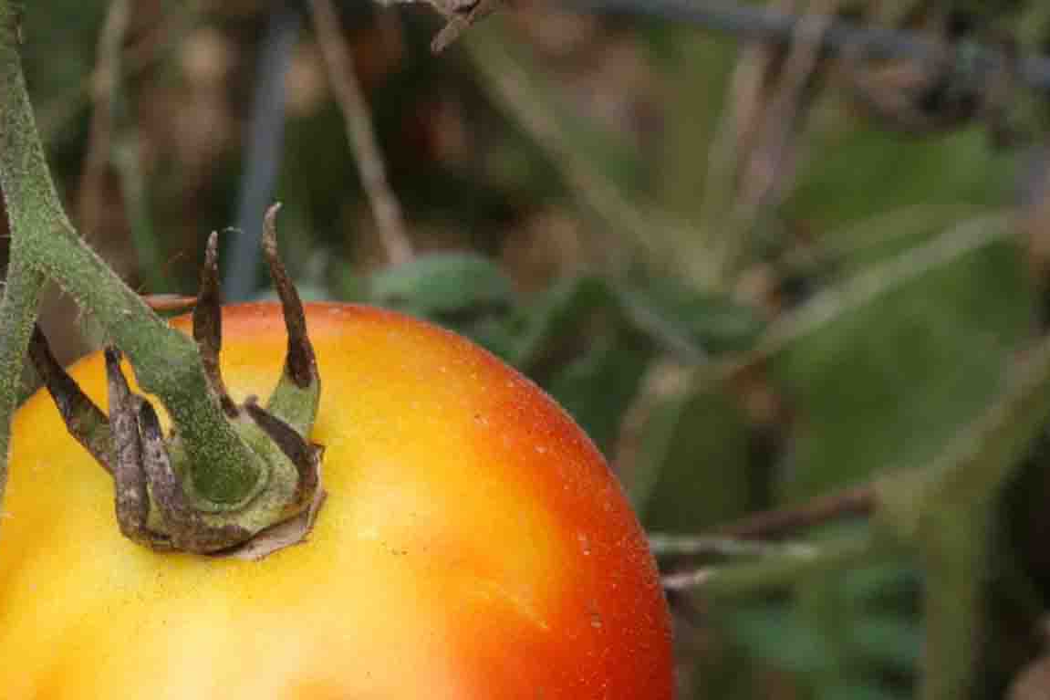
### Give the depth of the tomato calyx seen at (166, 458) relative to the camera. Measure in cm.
28.3

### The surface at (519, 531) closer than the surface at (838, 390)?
Yes.

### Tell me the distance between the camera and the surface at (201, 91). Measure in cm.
50.9

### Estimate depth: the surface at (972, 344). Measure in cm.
49.5

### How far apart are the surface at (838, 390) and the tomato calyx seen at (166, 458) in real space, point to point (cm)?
24.2

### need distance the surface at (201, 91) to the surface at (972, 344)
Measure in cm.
12.7

